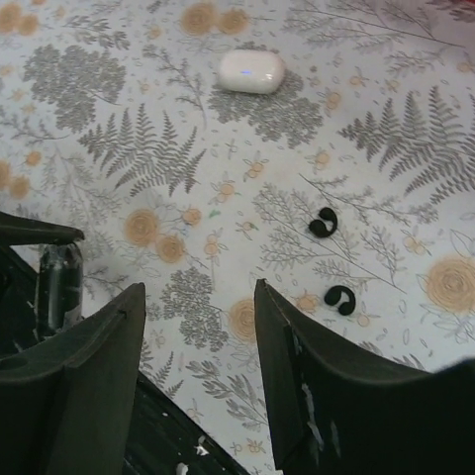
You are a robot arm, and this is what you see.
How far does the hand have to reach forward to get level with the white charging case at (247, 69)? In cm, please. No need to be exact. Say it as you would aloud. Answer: twenty-eight centimetres
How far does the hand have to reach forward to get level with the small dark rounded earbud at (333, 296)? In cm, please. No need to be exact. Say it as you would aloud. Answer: ten centimetres
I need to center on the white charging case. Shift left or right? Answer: right
